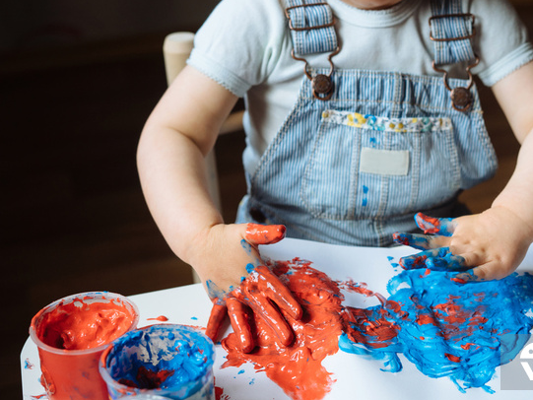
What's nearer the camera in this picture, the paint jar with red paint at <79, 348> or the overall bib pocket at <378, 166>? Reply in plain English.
In this photo, of the paint jar with red paint at <79, 348> and the overall bib pocket at <378, 166>, the one closer to the camera is the paint jar with red paint.
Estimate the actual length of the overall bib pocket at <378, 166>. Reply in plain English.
Physically, the overall bib pocket at <378, 166> is about 12 centimeters in length.
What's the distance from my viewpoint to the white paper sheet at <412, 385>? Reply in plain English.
The white paper sheet at <412, 385> lies at roughly 63 centimeters from the camera.
